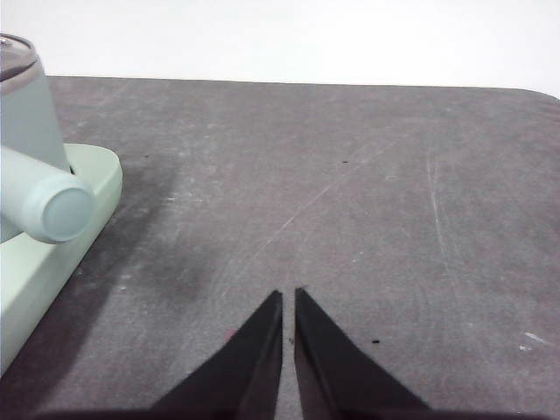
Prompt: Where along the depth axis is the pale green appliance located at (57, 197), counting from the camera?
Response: 16.3 centimeters

